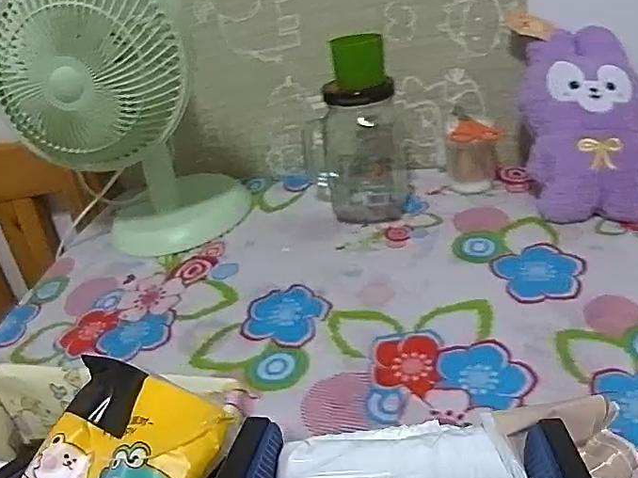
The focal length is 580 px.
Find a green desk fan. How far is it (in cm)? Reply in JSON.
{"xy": [87, 68], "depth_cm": 41.5}
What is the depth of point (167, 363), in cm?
42.8
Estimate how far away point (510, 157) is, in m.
0.685
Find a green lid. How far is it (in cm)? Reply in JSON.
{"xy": [353, 55], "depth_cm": 50.2}
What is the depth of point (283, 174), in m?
0.711
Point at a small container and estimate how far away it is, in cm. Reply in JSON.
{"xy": [363, 144], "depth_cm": 53.9}
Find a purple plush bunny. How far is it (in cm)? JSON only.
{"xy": [594, 161], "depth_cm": 53.0}
